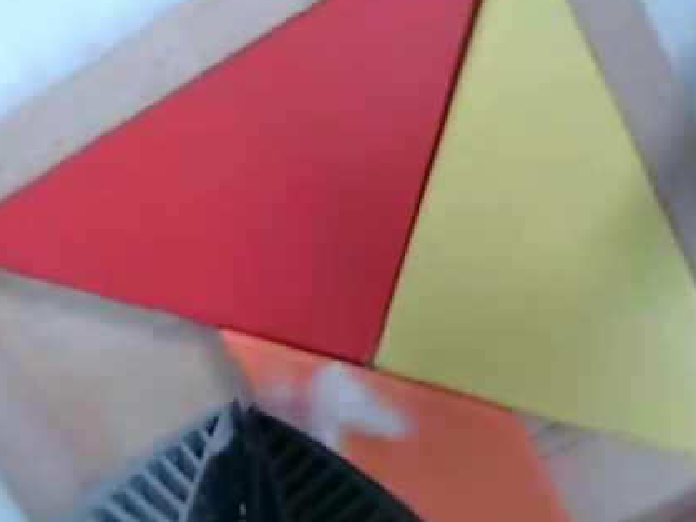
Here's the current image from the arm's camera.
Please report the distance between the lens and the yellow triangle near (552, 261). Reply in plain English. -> The range from the camera to the yellow triangle near (552, 261) is 12.3 centimetres.
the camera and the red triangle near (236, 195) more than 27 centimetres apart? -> no
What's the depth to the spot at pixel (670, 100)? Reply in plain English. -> In camera coordinates, the spot at pixel (670, 100) has a depth of 12.3 centimetres.
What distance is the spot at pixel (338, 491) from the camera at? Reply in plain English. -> In camera coordinates, the spot at pixel (338, 491) has a depth of 10.0 centimetres.
